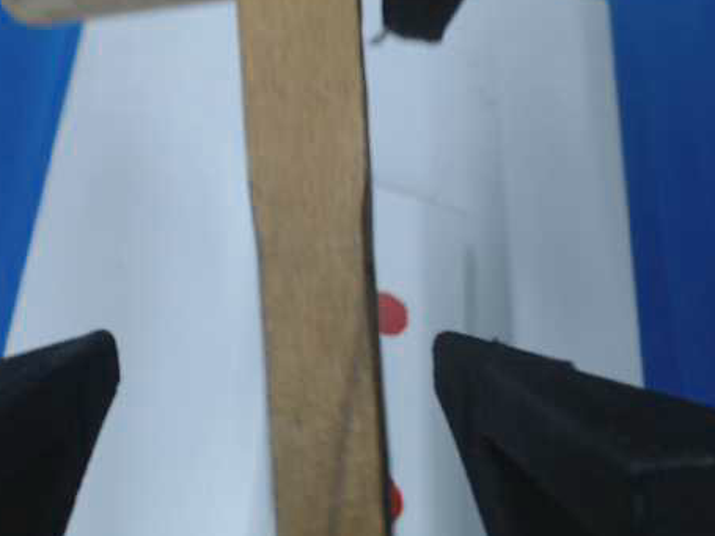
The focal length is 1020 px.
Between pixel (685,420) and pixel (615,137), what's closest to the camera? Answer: pixel (685,420)
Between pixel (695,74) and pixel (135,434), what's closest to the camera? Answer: pixel (135,434)
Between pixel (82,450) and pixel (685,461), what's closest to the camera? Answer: pixel (685,461)
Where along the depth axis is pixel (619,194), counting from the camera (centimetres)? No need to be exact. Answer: 42
